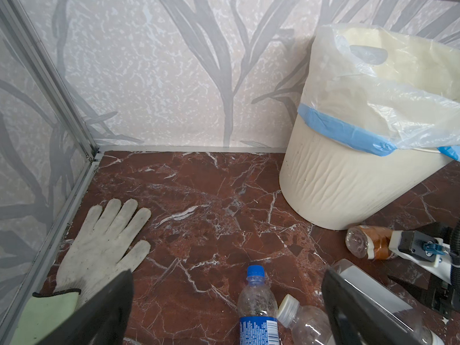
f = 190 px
Tap the white glove at 101,238 on its side nearest the blue-capped bottle at 257,298. Does it scoot left or right as the camera sees it?
A) right
B) left
B)

If the blue-capped bottle at 257,298 were knocked directly away from the white glove at 101,238, would it slide toward the right or left edge of the picture?
A) left
B) right
B)

Suppose the image is rotated 180 degrees. Which of the blue-capped bottle at 257,298 or the white glove at 101,238 would end up nearer the top edge?
A) the white glove
B) the blue-capped bottle
B)

